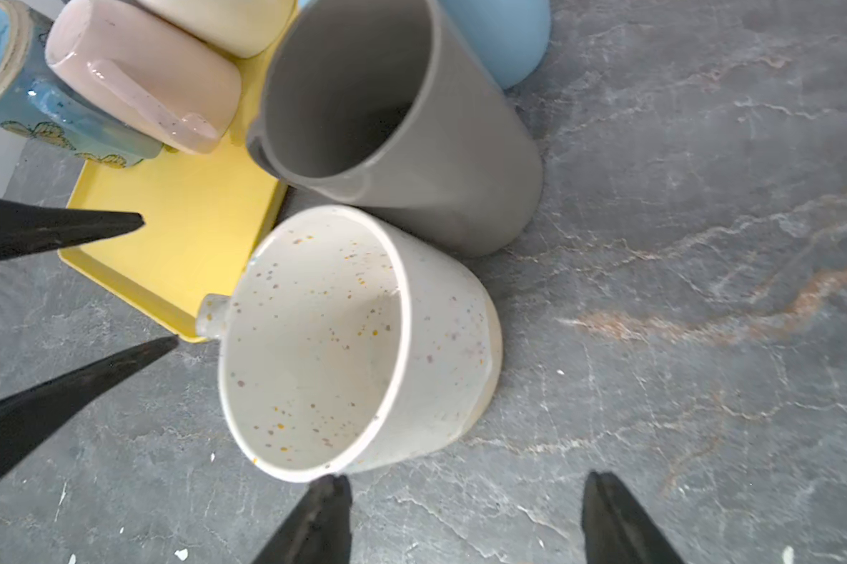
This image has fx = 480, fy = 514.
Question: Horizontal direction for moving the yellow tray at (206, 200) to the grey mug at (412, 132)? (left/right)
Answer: right

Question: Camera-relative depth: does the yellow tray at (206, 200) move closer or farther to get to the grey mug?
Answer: closer

